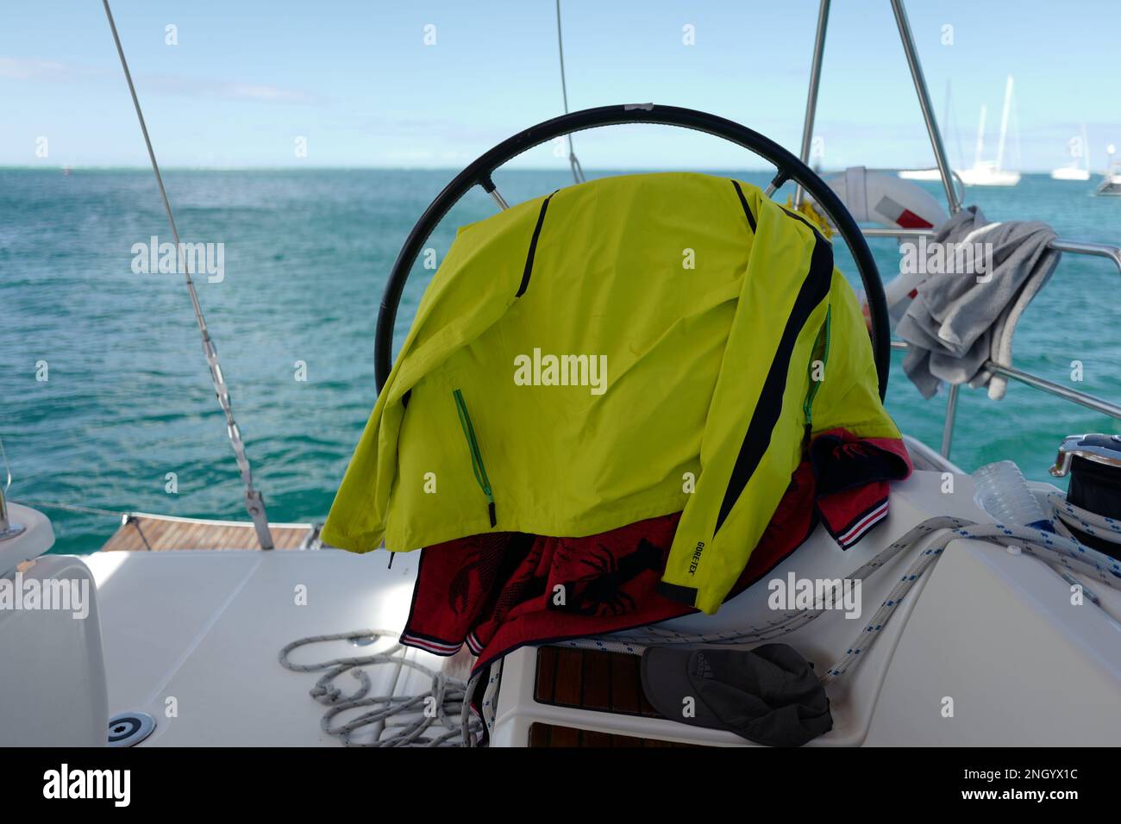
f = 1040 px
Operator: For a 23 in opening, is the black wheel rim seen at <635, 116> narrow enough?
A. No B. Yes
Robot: A.
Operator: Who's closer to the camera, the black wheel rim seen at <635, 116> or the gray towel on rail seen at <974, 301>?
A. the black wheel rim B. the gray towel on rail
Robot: A.
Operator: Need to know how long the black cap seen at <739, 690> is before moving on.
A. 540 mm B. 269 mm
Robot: B.
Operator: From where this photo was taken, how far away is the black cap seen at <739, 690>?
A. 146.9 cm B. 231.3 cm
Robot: A.
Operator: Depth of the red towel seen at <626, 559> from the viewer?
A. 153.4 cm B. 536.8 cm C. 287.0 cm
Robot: A.
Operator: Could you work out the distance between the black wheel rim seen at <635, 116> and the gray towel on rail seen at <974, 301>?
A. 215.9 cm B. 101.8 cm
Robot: B.
